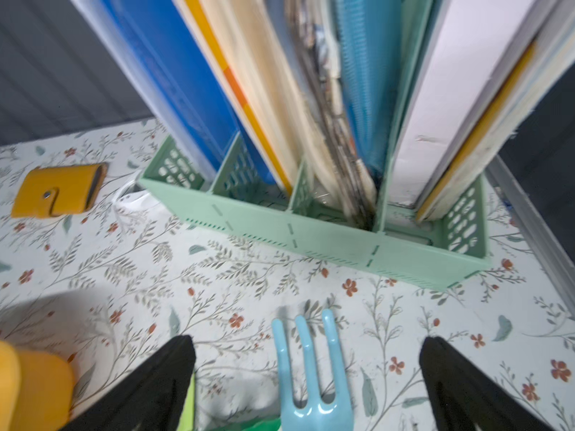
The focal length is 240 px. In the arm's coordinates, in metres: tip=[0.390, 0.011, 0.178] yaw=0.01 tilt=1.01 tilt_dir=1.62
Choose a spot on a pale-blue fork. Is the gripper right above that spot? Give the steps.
Pale-blue fork: at (310, 372)
Where the gripper would land: (323, 361)
Error right in the image ≈ -0.012 m
Error up in the image ≈ -0.009 m
Image right, in the arm's axes = (cos(yaw), sin(yaw)) = (cos(0.01), sin(0.01)) = (1.000, 0.010)
Image up, in the arm's axes = (-sin(yaw), cos(yaw)) = (-0.010, 1.000)
Move = error right * image right + error up * image up = -0.012 * (1.000, 0.010) + (-0.009) * (-0.010, 1.000) = (-0.012, -0.009) m
Goal = tip + move = (0.390, 0.011) + (-0.012, -0.009) = (0.378, 0.002) m
Length of the move = sqrt((-0.012)^2 + (-0.009)^2) = 0.015 m
Lined up (within 0.02 m)? 0.015 < 0.02, so yes
